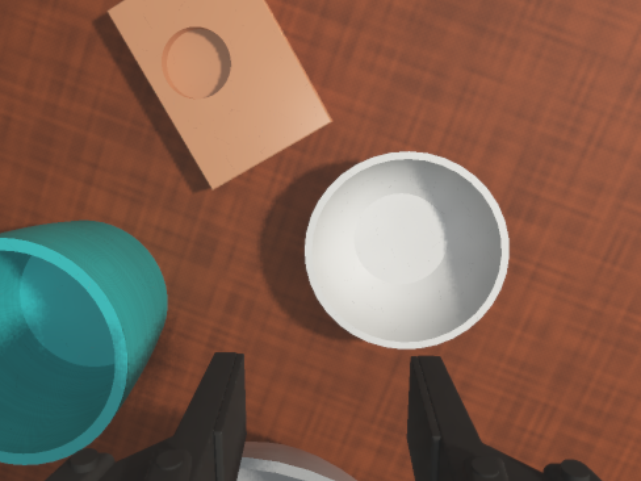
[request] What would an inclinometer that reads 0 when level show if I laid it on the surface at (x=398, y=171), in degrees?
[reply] 57
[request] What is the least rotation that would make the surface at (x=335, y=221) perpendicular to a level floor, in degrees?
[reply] 37
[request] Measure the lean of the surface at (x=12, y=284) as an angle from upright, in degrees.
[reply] 8
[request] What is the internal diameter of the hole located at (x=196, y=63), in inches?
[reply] 1
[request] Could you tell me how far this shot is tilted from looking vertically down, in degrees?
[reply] 13
